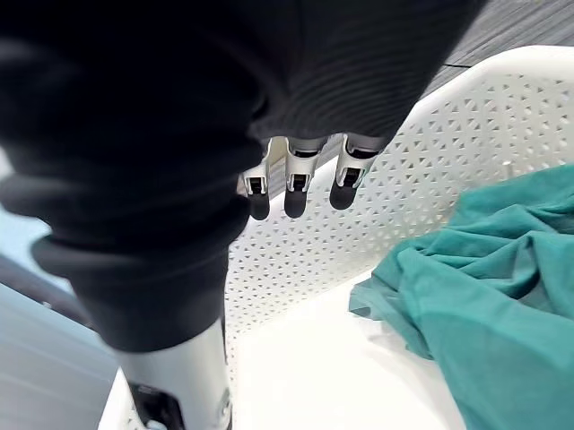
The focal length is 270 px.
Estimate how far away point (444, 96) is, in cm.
20.0
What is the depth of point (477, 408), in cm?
13.9
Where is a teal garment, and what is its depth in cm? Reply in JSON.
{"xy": [477, 291], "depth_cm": 15.5}
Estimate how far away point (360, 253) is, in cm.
26.1
